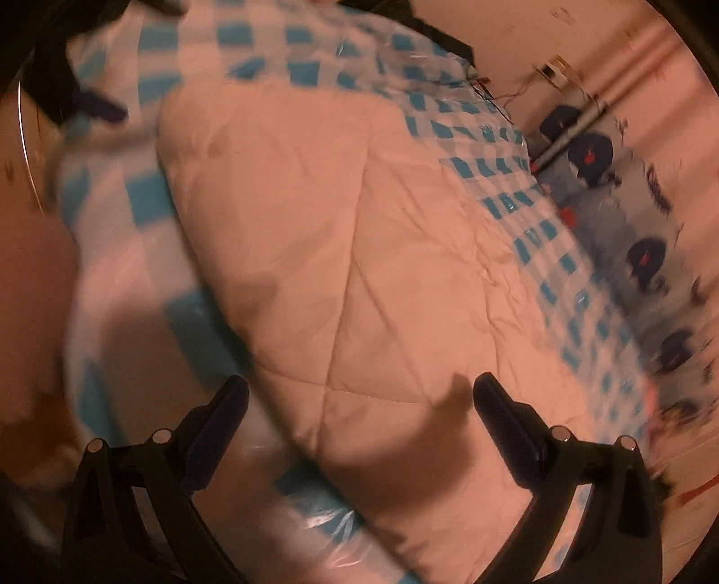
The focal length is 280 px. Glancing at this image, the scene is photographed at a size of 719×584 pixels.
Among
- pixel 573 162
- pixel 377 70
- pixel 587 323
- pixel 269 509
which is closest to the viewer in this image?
pixel 269 509

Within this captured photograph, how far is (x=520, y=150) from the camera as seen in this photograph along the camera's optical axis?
713mm

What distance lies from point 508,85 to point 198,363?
1383 millimetres

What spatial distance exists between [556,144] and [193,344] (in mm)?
1170

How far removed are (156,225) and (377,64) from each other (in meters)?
0.53

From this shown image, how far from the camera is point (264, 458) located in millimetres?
114

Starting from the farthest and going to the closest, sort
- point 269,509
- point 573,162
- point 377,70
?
point 573,162, point 377,70, point 269,509

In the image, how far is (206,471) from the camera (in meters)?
0.06

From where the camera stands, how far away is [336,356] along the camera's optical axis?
115 mm

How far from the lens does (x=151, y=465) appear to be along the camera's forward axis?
1.84 inches

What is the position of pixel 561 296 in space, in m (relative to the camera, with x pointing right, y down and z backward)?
(0.470, 0.008, -0.517)

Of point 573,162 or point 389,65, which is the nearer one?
point 389,65

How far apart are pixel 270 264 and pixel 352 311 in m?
0.04

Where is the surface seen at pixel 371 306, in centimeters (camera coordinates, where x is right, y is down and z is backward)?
(0.5, 0.6, -12.1)

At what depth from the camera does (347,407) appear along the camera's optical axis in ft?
0.36

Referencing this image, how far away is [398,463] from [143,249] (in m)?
0.18

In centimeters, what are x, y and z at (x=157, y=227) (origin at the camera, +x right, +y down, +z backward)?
(-12.6, -4.1, -13.5)

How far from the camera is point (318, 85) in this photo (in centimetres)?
32.2

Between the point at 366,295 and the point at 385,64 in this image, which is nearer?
the point at 366,295

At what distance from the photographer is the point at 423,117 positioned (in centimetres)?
50.6

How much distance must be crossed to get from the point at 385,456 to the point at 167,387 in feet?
0.36

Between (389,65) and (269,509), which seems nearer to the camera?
(269,509)

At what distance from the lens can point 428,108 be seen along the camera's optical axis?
0.54 metres
